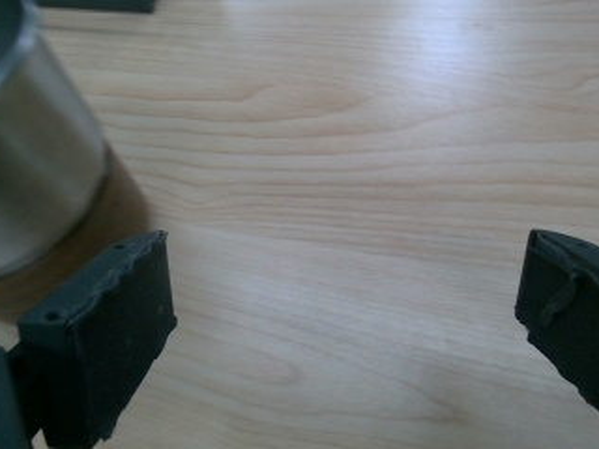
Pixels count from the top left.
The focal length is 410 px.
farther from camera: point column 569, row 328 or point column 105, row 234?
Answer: point column 105, row 234
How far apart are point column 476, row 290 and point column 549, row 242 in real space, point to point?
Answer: about 0.062 m
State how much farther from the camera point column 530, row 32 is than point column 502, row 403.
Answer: about 0.089 m
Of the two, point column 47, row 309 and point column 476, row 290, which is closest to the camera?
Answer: point column 47, row 309
